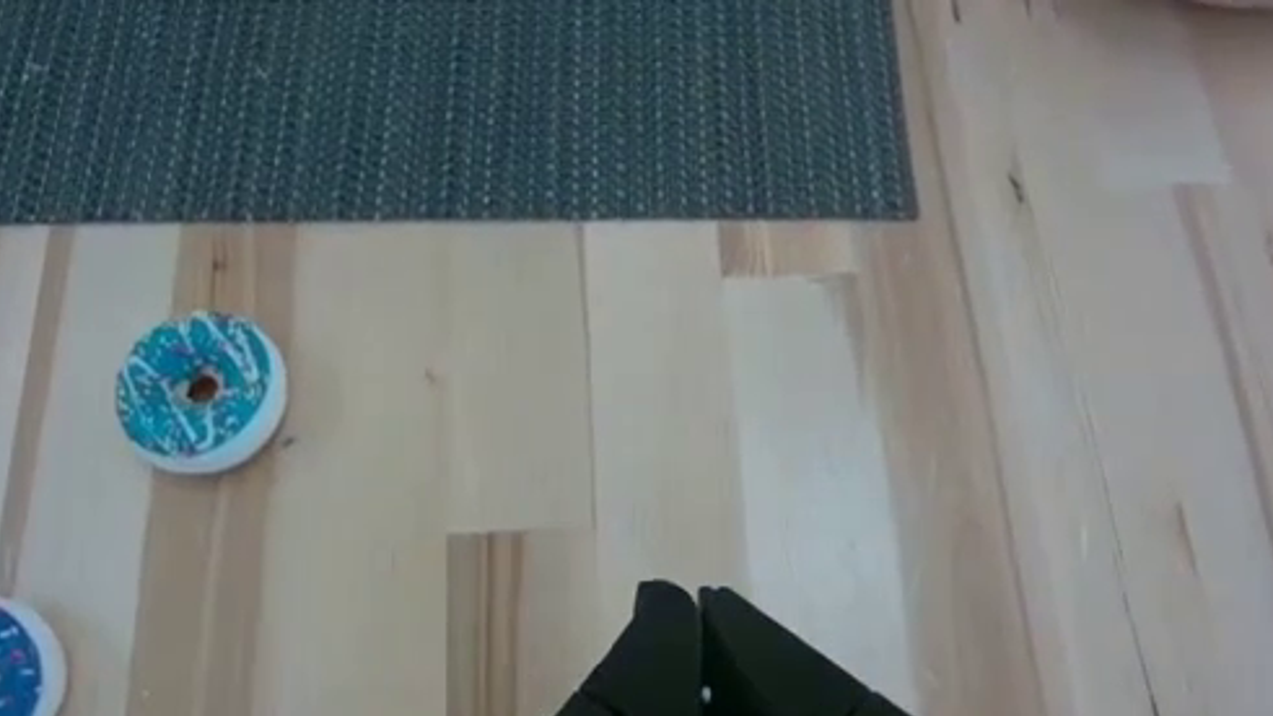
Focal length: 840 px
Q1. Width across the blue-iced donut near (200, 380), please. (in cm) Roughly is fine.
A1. 5 cm

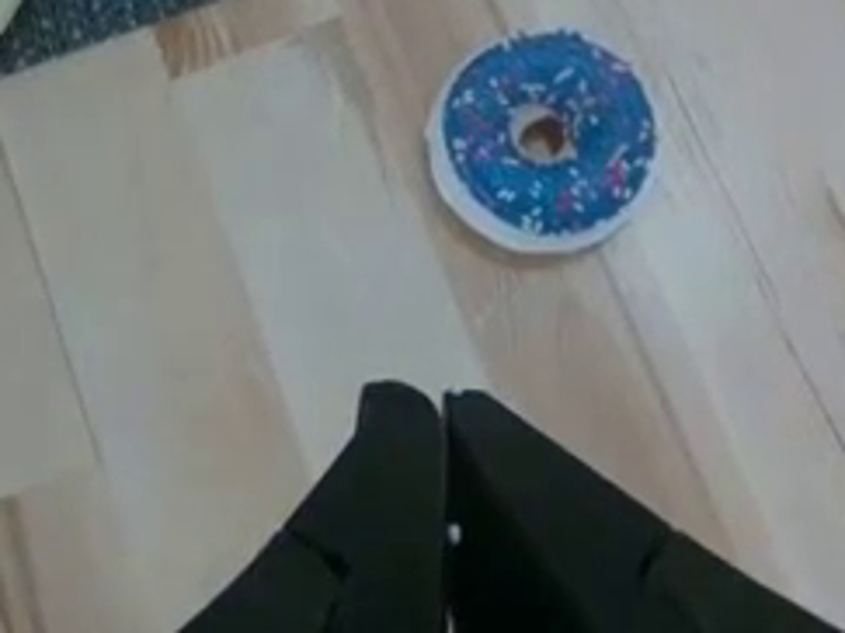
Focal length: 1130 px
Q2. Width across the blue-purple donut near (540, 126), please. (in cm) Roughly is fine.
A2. 5 cm

